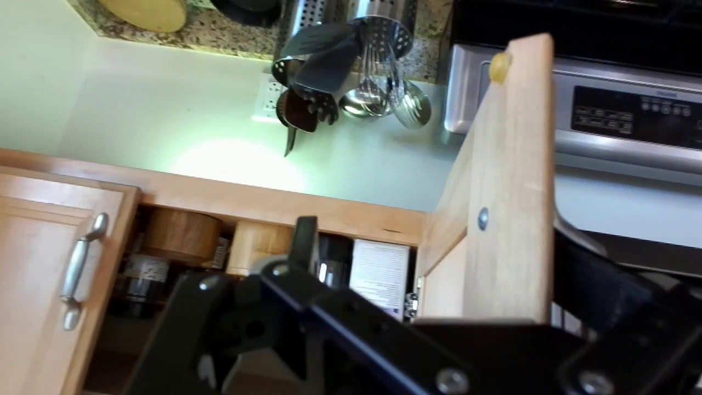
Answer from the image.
The Euclidean distance from the surface at x=388, y=50 to the surface at x=397, y=154 measures 22.6 centimeters.
Depth-wise, of the surface at x=328, y=321 and the surface at x=312, y=170, the nearer is the surface at x=328, y=321.
Measured from the camera, the surface at x=159, y=24 is 87.6 centimeters away.
From the camera's viewpoint, the closer of the surface at x=265, y=26 and the surface at x=379, y=71 is the surface at x=379, y=71.
The surface at x=388, y=50 has a depth from the camera of 68.1 centimeters.
Looking through the camera, the surface at x=397, y=154 is about 83.8 centimeters away.
The Euclidean distance from the surface at x=159, y=24 to the surface at x=379, y=71 measures 52.2 centimeters.
The 3D distance between the surface at x=312, y=170 and the surface at x=328, y=321 comes to 74.9 centimeters.
